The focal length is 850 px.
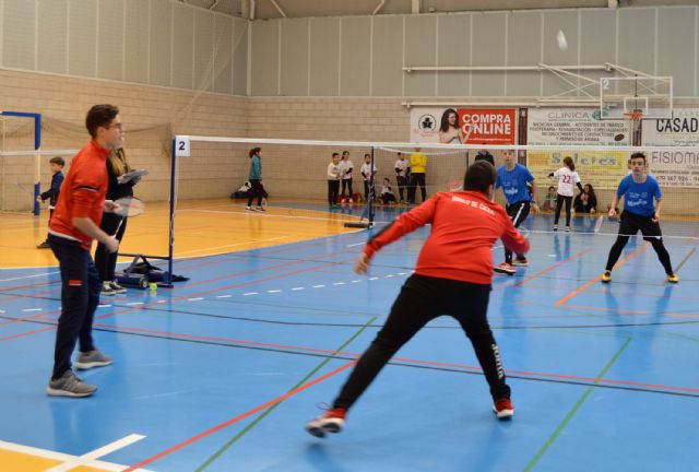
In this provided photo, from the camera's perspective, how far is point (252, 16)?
116 feet

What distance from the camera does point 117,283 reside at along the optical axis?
12125 mm

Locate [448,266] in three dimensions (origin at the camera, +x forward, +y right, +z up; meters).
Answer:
(5.85, 0.68, -0.21)

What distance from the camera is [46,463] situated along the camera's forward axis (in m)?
5.23

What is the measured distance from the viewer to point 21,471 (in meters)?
5.10

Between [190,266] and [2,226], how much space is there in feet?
27.7

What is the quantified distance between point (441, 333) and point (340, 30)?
86.8ft

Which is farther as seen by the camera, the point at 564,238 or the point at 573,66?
the point at 573,66

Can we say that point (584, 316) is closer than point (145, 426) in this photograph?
No

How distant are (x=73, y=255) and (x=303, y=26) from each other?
96.1ft

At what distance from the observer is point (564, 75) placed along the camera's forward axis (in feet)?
101

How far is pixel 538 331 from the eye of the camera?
9594 millimetres

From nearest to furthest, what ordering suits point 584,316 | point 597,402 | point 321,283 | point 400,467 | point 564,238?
point 400,467 → point 597,402 → point 584,316 → point 321,283 → point 564,238

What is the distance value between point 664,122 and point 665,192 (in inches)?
96.4

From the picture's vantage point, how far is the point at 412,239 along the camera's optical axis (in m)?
20.3

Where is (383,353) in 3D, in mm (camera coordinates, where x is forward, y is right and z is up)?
(5777, 235, -801)

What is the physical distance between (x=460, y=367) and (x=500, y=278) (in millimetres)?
6403

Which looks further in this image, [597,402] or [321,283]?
[321,283]

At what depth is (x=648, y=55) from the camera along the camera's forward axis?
29.7 m

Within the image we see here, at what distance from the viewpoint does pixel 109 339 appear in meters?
8.77

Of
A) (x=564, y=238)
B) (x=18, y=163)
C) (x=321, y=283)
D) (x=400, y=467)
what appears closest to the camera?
(x=400, y=467)

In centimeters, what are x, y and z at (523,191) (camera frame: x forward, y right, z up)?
(1479, 304, 77)

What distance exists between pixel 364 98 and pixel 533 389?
27621 mm
